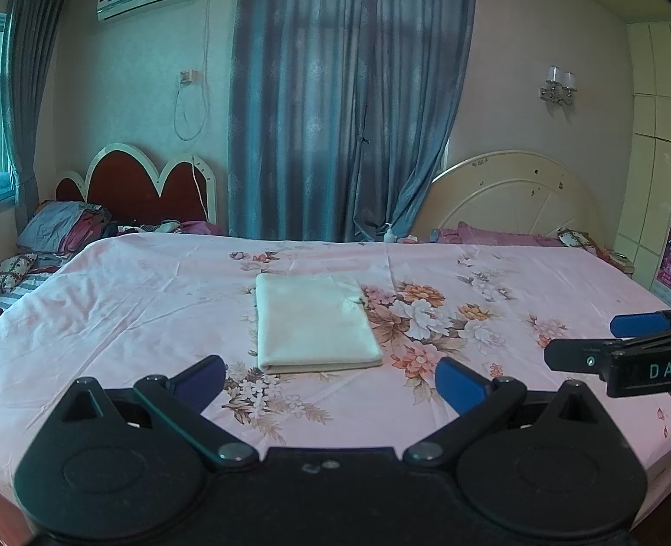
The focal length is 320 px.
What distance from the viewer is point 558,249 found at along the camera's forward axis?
1.003 meters

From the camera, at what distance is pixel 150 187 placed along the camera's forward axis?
70.74 inches

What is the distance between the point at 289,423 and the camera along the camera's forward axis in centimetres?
34.6

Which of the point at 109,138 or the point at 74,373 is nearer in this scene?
the point at 74,373

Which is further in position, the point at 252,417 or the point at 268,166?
the point at 268,166

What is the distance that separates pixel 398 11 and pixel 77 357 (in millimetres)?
2173

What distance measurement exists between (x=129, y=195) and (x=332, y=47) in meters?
1.587

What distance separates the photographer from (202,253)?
0.781 metres

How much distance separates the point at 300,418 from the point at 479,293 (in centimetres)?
52.2

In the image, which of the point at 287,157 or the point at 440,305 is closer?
the point at 440,305

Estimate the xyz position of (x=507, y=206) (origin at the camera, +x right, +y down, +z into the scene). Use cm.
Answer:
(118.5, -46.1, 196.7)

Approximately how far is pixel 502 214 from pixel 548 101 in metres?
0.952

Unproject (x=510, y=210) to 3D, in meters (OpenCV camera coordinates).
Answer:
(1.215, -0.437, 1.977)

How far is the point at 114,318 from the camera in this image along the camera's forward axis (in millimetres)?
497

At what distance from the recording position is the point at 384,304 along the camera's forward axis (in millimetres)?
628

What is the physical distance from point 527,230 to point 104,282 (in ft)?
7.960

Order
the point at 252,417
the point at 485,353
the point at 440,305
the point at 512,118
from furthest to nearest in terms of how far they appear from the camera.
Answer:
the point at 512,118 → the point at 440,305 → the point at 485,353 → the point at 252,417

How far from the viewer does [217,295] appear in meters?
0.619

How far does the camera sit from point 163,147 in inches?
68.85

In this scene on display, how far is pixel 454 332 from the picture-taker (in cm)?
54.3

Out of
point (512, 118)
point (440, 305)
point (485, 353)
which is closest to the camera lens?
point (485, 353)

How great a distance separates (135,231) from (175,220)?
345 mm

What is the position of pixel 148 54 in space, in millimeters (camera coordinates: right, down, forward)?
(-1228, -1456, 1491)
